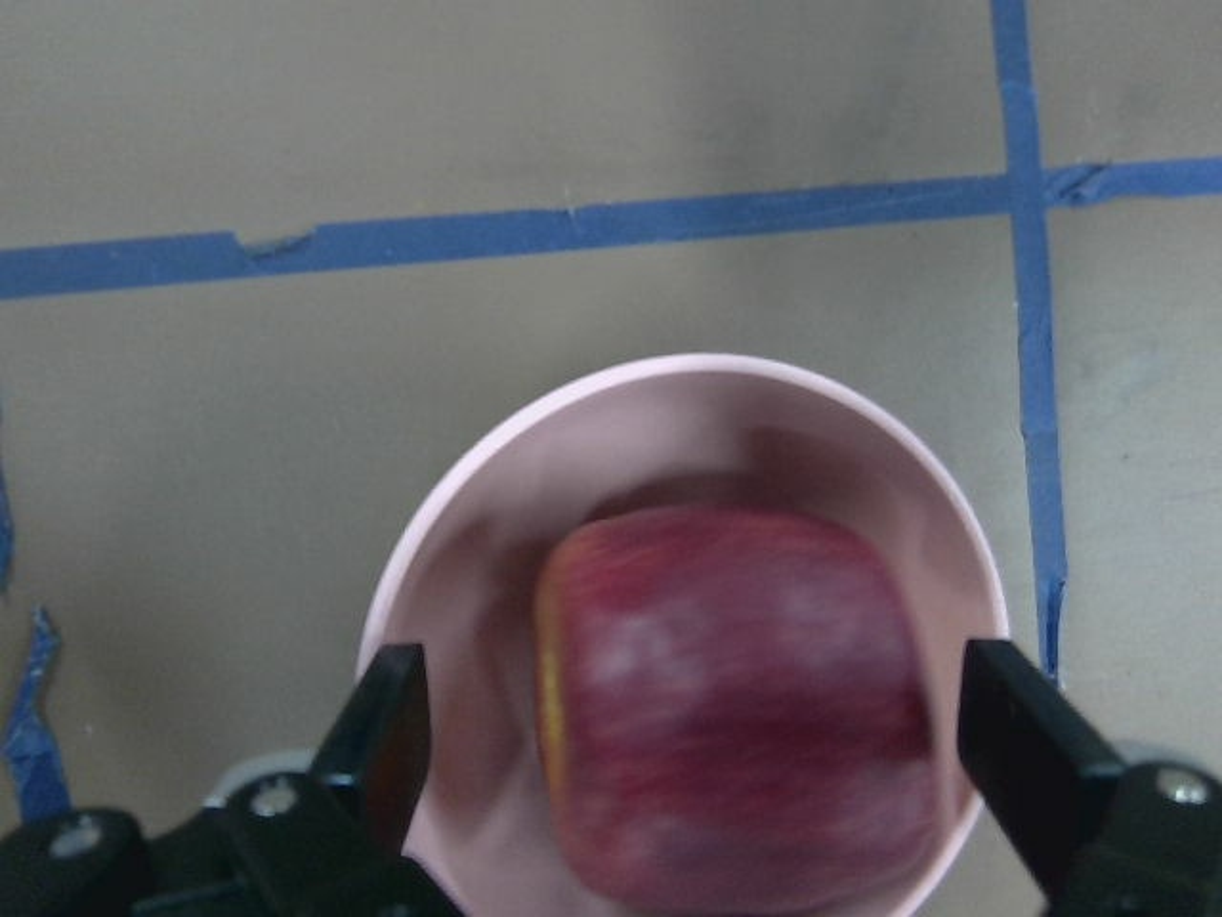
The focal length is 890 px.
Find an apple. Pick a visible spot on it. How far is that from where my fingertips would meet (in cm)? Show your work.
Where the fingertips would meet: at (690, 672), depth ~ 15.9 cm
Apple: at (736, 740), depth ~ 14.5 cm
Ahead = object depth - fingertip depth = 14.5 - 15.9 = -1.4 cm
Right of the fingertips ~ 0.6 cm
Down from the fingertips ~ 0.7 cm
Total distance = sqrt(ahead**2 + right**2 + down**2) = sqrt((-1.4)**2 + 0.6**2 + 0.7**2) = 1.7 cm
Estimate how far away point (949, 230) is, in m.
0.224
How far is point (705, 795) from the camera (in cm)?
14.4
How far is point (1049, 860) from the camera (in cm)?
11.4
